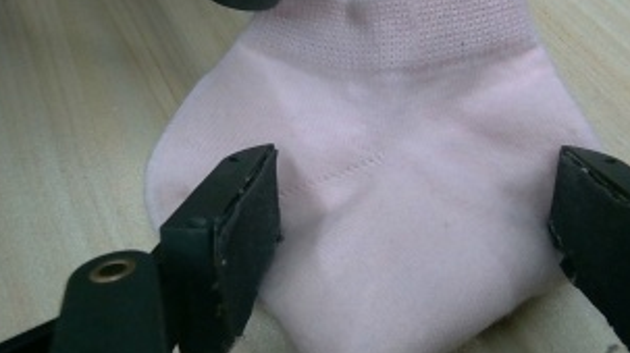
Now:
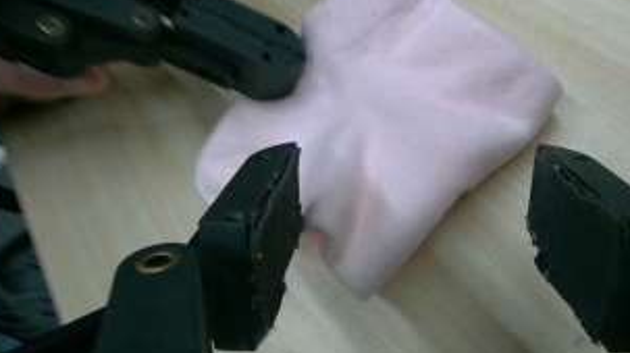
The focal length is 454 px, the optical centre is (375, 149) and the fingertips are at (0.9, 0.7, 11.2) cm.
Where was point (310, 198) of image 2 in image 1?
[335, 269]
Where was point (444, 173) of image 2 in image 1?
[518, 277]
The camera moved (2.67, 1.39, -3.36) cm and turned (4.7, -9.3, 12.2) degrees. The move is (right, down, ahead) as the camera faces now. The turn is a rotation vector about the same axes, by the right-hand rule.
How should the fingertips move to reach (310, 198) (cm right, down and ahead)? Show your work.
Same point in image 1: (335, 269)
Lens distortion: small
Corrected for the turn = (335, 269) rotated by (-4.7, 9.3, -12.2) degrees = (439, 308)
Parallax in x = 439 − 310 = 129 px
Pixels from centre = 439 − 375 = 64 px
Depth = (focal length × move right − pixels from centre × move ahead) / parallax = (454 × 2.67 − 64 × (-3.36)) / 129 = (1212.18 − (-215.04)) / 129 = 1427.22 / 129 = 11.1 cm
Right of the camera = (x − centre x) × depth / focal length = (310 − 375) × 11.1 / 454 = -1.6 cm
Down from the camera = (y − centre y) × depth / focal length = (198 − 149) × 11.1 / 454 = 1.2 cm
Offset = (right, down, depth) − fingertips = (-1.6, 1.2, 11.1) − (0.9, 0.7, 11.2) = (-2.5, 0.5, -0.1) cm
Between the fingers? maybe
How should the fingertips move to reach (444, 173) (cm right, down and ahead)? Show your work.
Same point in image 1: (518, 277)
Lens distortion: small
Corrected for the turn = (518, 277) rotated by (-4.7, 9.3, -12.2) degrees = (640, 284)
Parallax in x = 640 − 444 = 196 px
Pixels from centre = 640 − 375 = 265 px
Depth = (focal length × move right − pixels from centre × move ahead) / parallax = (454 × 2.67 − 265 × (-3.36)) / 196 = (1212.18 − (-890.4)) / 196 = 2102.58 / 196 = 10.7 cm
Right of the camera = (x − centre x) × depth / focal length = (444 − 375) × 10.7 / 454 = 1.6 cm
Down from the camera = (y − centre y) × depth / focal length = (173 − 149) × 10.7 / 454 = 0.6 cm
Offset = (right, down, depth) − fingertips = (1.6, 0.6, 10.7) − (0.9, 0.7, 11.2) = (0.7, -0.1, -0.5) cm
Between the fingers? yes
